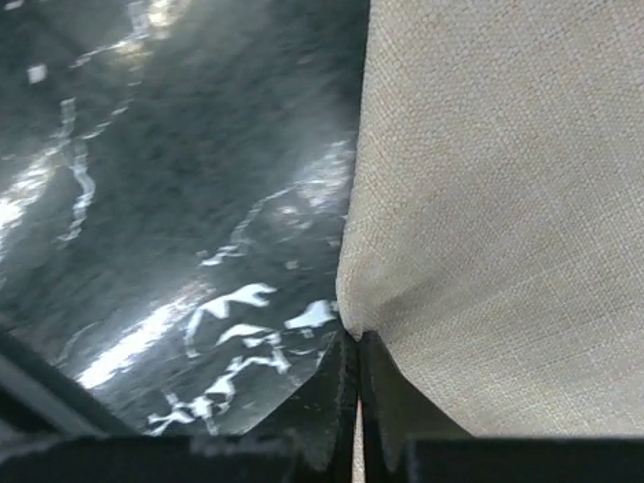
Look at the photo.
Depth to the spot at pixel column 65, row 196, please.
That's 0.155 m.
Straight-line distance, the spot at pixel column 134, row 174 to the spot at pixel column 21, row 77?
About 0.035 m apart.
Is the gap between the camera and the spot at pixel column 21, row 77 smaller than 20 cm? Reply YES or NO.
YES
